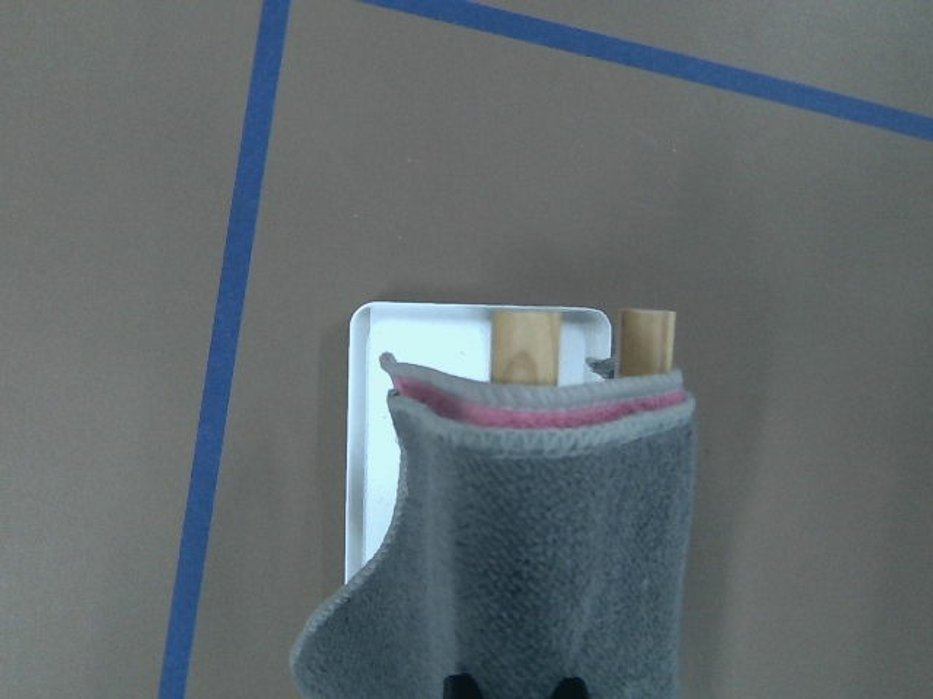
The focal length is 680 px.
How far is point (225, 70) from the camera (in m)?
0.253
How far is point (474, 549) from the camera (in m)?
0.141
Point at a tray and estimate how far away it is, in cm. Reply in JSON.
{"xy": [365, 436], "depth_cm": 27.0}
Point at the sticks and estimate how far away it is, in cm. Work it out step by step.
Position in the image: (525, 347)
Edges: (526, 310), (526, 383)
Size in pixels = 383 − 310 = 73 px
True size ≈ 1.5 cm
Depth = focal length × true size ÷ size in pixels = 680 × 1.5 ÷ 73 = 14.0 cm
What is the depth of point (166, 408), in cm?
25.9
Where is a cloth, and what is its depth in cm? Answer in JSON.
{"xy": [540, 552], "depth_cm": 13.7}
